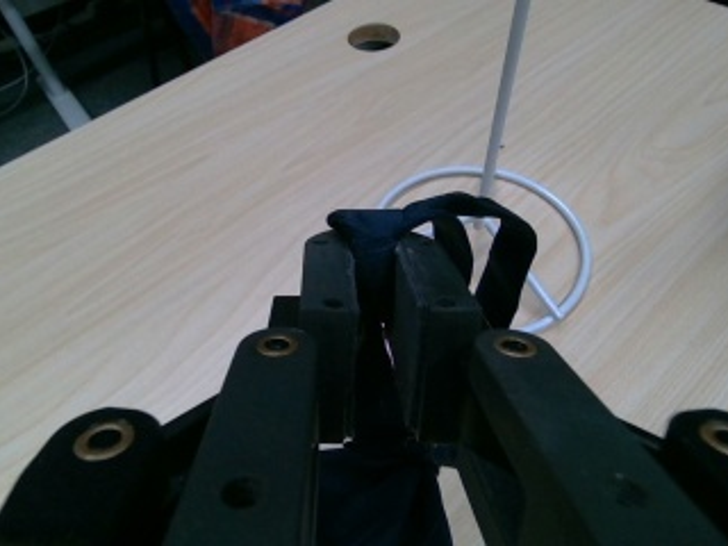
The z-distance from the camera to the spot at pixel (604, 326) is 29cm.
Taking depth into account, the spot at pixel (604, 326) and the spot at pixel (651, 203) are 11cm apart.
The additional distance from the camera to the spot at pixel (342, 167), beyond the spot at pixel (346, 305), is 28cm.
